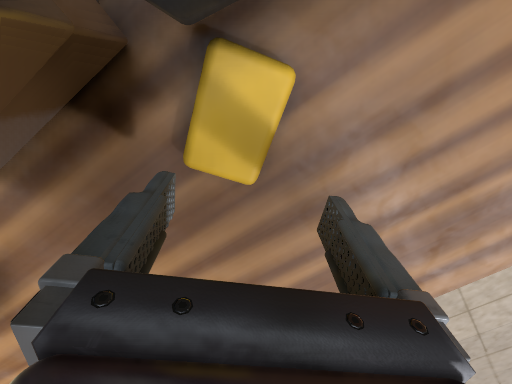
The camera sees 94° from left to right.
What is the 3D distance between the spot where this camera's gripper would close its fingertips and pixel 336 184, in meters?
0.096

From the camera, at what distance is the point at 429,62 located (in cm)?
16.9

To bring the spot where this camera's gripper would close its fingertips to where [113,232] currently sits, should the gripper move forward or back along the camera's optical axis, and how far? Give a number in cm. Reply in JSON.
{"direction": "back", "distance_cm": 6.6}

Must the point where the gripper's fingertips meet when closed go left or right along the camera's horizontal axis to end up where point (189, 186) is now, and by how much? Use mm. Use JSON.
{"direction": "left", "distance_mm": 55}

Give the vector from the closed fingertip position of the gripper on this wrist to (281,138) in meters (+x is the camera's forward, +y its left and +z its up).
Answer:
(0.038, -0.023, 0.050)

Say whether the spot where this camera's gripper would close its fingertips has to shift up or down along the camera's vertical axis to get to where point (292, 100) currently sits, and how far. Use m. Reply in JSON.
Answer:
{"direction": "up", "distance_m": 0.075}

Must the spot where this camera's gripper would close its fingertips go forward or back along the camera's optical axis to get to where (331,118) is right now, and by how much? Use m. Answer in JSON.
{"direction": "forward", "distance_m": 0.032}

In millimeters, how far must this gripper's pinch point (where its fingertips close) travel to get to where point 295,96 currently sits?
88

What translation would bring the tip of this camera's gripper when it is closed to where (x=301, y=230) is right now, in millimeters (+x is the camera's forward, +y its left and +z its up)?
(81, -48, -30)

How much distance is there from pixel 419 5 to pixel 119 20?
0.631 feet

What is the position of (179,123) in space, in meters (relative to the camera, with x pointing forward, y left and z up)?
(0.183, 0.059, 0.053)

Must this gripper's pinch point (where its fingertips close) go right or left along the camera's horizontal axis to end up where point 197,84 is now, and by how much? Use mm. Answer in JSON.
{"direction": "left", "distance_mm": 39}

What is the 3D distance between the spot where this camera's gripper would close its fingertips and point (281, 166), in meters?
0.062

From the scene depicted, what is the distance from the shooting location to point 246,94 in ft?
0.508

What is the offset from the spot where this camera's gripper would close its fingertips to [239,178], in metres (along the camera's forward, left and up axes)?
(0.030, 0.010, 0.018)

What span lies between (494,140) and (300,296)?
0.238 metres

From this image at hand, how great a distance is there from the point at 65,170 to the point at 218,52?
0.160 m

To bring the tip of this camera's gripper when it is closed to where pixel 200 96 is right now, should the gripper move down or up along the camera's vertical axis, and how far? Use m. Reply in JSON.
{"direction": "up", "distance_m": 0.070}

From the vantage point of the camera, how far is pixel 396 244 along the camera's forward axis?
0.808 ft

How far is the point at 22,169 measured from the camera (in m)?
0.197
